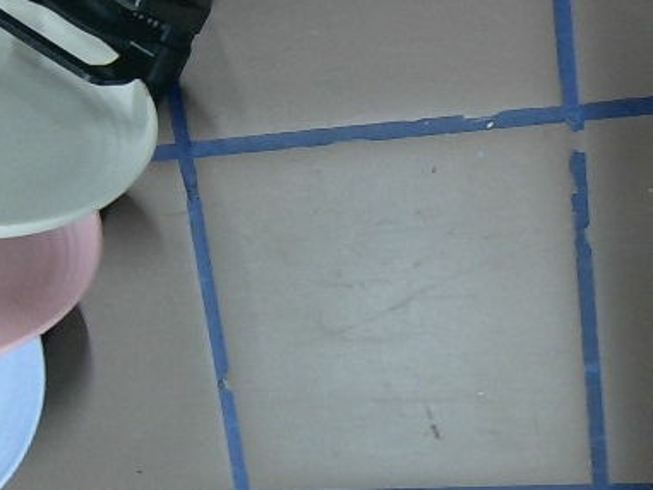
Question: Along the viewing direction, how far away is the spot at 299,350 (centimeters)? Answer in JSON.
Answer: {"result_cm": 53.0}

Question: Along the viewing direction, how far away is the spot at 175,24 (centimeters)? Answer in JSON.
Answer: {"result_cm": 47.4}

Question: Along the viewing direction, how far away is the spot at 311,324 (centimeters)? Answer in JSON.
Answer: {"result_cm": 52.3}

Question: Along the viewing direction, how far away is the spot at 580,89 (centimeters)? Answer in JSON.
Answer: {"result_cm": 44.7}

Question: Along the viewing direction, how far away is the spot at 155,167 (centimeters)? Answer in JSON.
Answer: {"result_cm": 52.2}

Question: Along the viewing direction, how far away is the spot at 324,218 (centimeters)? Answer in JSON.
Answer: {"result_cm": 50.3}

